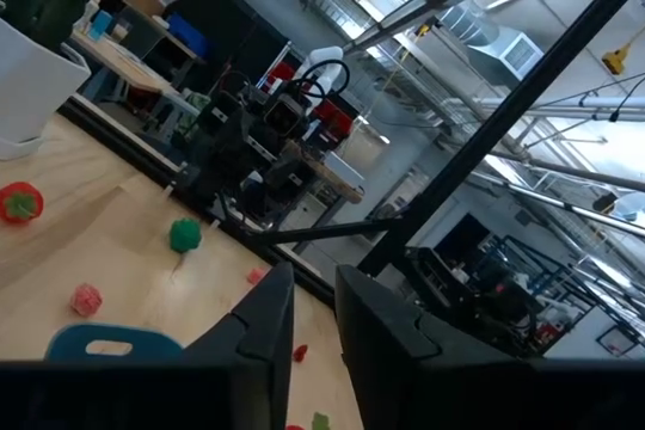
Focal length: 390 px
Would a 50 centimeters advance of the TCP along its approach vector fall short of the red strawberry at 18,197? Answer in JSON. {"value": false}
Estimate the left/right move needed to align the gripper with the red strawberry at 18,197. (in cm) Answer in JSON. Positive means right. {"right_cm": -26.4}
